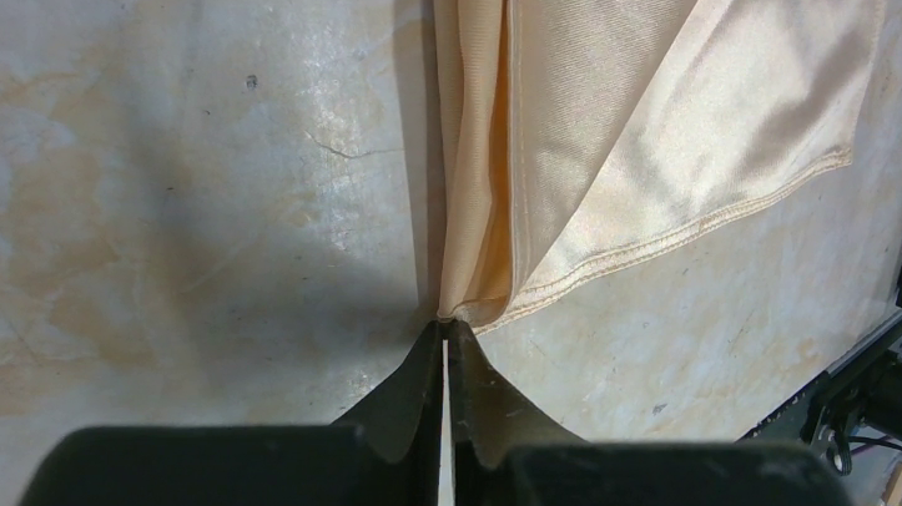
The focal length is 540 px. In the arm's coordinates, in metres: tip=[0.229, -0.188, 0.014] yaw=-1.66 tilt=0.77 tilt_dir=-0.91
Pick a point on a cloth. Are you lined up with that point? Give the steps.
Cloth: pixel (655, 85)
Where the gripper would land if it went straight down: (436, 329)
Offset right in the image ≈ 0.081 m
Offset up in the image ≈ 0.063 m
Image right, in the arm's axes = (cos(yaw), sin(yaw)) = (cos(-1.66), sin(-1.66)) = (-0.089, -0.996)
Image up, in the arm's axes = (-sin(yaw), cos(yaw)) = (0.996, -0.089)
Move = offset right × image right + offset up × image up = 0.081 × (-0.089, -0.996) + 0.063 × (0.996, -0.089) = (0.056, -0.086) m
New position = tip + move = (0.229, -0.188) + (0.056, -0.086) = (0.285, -0.274) m
Distance to move = √(0.056² + (-0.086)²) = 0.103 m
Lined up (within 0.02 m)? 0.103 ≥ 0.02, so no
